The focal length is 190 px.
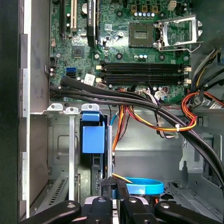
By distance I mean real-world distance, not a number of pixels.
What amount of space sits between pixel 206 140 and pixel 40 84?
30.1 centimetres

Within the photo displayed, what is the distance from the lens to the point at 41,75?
0.908ft

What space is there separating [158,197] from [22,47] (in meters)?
0.201

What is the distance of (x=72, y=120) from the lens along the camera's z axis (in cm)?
18.1

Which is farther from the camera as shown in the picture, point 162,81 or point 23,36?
point 162,81

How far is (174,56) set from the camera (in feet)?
1.083

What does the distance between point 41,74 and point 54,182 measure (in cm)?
18.8

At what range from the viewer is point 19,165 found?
0.525 feet

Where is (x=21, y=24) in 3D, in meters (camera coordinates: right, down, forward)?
(-0.082, -0.079, 0.162)

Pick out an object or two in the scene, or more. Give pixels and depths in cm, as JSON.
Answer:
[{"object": "disk", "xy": [93, 139], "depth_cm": 17.9}]

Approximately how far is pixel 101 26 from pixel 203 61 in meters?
0.188

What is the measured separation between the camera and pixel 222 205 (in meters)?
0.243

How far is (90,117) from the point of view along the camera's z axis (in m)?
0.175

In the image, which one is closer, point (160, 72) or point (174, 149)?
point (160, 72)

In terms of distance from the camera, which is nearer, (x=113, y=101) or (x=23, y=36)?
(x=23, y=36)

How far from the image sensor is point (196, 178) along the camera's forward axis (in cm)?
30.8

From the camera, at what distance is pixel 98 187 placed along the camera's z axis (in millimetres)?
183

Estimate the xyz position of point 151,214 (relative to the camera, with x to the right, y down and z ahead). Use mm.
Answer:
(19, 51, 91)
